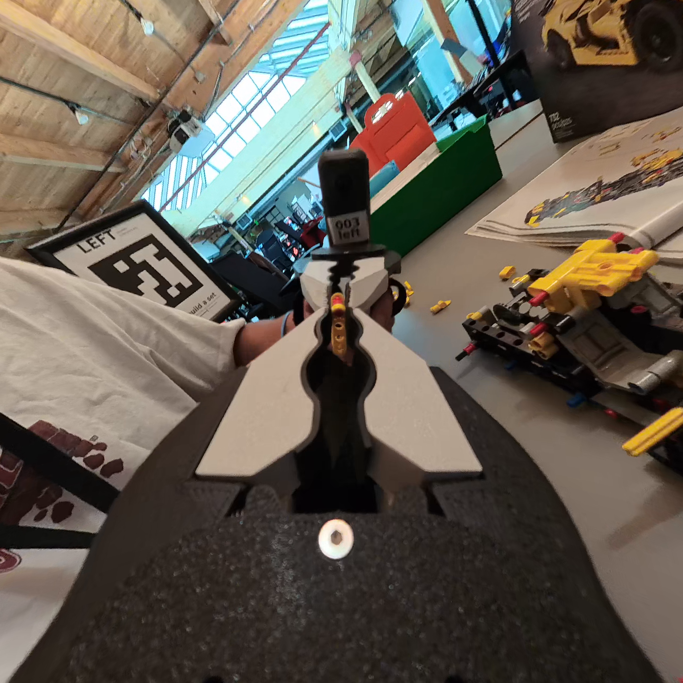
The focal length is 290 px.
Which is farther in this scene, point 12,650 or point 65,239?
point 65,239

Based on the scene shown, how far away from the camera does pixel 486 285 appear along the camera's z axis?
0.30 meters

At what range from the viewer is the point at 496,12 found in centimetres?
423.0

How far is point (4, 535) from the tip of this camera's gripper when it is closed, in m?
0.24

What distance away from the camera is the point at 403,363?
0.10 m

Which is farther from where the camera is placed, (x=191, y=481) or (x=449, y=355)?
(x=449, y=355)

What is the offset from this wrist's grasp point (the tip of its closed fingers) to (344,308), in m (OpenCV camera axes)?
(0.003, -0.001, -0.010)

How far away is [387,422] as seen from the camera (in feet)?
0.25

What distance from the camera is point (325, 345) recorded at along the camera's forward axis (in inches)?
5.06

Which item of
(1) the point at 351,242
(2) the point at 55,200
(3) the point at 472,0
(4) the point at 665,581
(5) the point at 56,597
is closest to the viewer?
(4) the point at 665,581

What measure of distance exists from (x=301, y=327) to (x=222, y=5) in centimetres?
561.0

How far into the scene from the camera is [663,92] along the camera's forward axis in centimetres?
30.6

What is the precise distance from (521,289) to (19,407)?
0.41 m

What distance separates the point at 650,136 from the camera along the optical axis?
0.973ft

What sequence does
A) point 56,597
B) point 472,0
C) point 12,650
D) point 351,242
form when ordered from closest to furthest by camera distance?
point 12,650
point 56,597
point 351,242
point 472,0

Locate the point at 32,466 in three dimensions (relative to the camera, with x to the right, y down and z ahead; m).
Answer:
(-0.219, 0.089, 0.204)

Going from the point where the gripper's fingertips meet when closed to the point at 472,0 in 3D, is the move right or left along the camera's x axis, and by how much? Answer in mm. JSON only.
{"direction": "right", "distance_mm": 899}

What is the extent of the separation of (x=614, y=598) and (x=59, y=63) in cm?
484.9

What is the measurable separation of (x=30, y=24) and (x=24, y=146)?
1.35 metres

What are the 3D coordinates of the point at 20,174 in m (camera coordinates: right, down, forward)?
(-3.812, -1.985, 3.406)

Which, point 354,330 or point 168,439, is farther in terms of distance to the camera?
point 354,330

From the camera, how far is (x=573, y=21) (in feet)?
1.10

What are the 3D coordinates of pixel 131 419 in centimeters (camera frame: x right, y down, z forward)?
(-20.6, 7.7, 28.2)

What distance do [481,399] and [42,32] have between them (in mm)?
4168

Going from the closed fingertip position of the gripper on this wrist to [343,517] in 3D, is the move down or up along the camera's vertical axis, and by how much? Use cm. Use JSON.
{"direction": "down", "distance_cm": 4.7}

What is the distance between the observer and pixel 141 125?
3.71 metres

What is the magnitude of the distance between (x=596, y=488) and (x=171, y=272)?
0.75 meters
